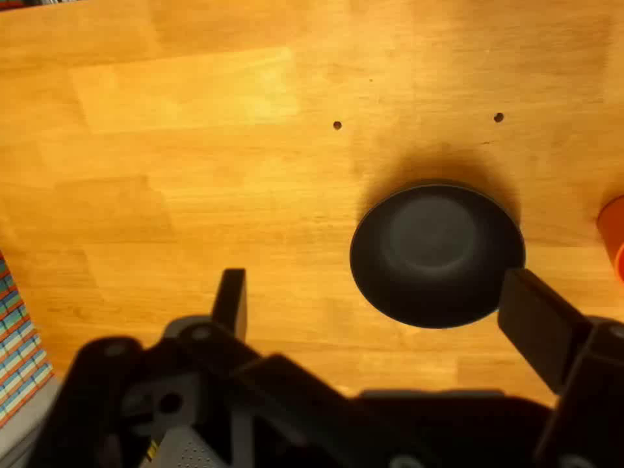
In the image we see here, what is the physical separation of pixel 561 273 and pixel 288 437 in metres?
0.547

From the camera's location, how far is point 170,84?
21.01 inches

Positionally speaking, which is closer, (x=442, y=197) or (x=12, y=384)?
(x=442, y=197)

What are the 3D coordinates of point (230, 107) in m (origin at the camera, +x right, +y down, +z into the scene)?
(-0.092, -0.142, 0.532)

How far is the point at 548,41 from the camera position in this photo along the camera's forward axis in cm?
44.6

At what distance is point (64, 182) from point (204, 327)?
604mm

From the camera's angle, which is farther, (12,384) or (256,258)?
(12,384)

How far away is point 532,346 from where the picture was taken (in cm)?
14.5

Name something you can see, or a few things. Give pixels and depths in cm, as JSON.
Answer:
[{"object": "plate", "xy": [436, 253], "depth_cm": 56.5}]

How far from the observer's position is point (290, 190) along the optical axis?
0.567 metres

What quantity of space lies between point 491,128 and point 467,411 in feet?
1.466

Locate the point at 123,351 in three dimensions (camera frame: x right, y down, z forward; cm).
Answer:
(-4.2, 2.6, 10.3)

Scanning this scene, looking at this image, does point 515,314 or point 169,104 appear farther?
point 169,104

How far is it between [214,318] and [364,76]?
0.417 metres

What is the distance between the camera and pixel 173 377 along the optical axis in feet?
0.358

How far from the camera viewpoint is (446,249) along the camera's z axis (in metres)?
0.560

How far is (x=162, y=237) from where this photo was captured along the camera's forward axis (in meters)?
0.637

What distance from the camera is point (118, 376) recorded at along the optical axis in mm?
95
